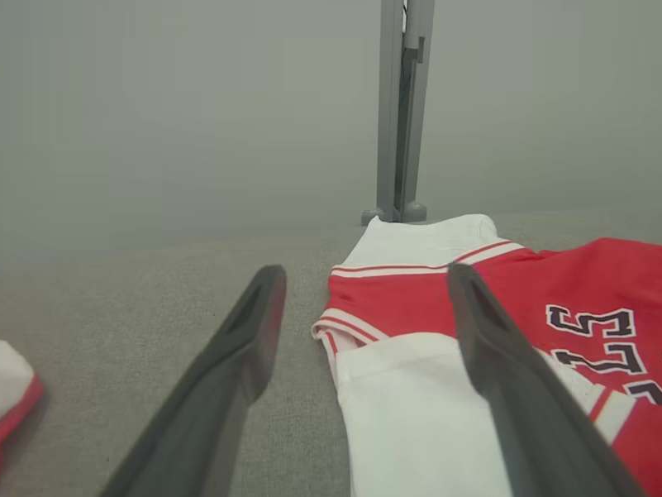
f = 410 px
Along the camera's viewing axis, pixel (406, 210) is 719 mm out.
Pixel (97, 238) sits 691 mm from the camera.
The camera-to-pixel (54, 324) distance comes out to 304 mm.
